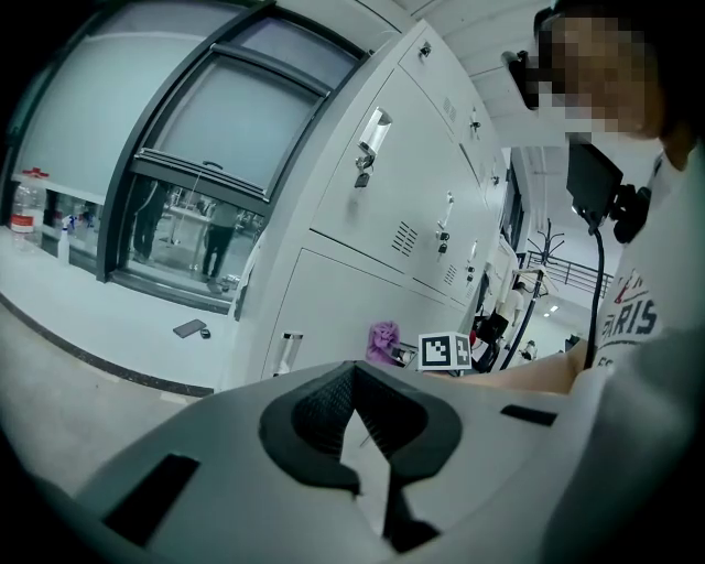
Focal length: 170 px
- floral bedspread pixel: floral bedspread not visible
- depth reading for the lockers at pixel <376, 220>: 12.0 in
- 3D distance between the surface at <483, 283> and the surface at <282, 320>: 63.6 in
